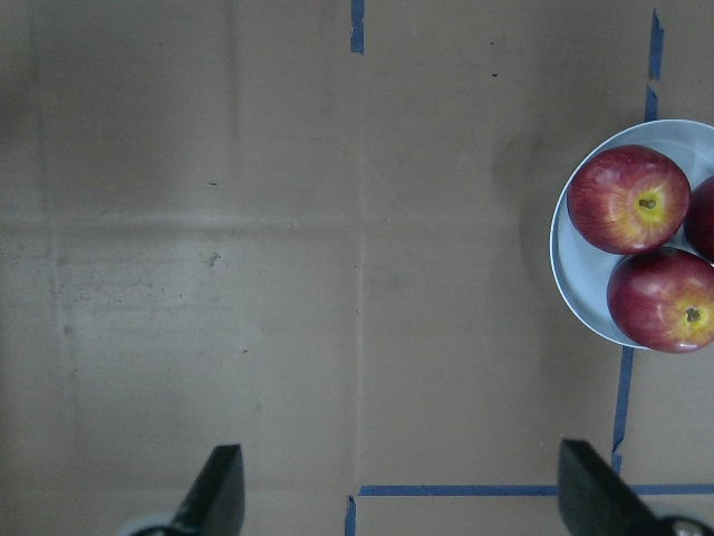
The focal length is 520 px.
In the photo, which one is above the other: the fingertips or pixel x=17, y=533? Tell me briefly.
The fingertips appear above pixel x=17, y=533 in the photo.
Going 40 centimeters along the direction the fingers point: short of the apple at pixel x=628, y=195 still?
No.
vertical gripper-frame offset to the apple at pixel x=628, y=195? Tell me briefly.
Shift 8.9 centimeters up to line up.
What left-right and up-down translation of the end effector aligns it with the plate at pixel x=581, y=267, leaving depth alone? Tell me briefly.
16.8 centimeters right and 3.4 centimeters up, roughly.
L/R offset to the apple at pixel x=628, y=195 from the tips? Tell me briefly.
Best guess: 17.1 centimeters right.
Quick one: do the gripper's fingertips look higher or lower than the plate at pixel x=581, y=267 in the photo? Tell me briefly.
The gripper's fingertips are lower in the photo.
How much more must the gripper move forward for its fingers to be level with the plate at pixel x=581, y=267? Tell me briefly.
I'd say 26.4 centimeters.
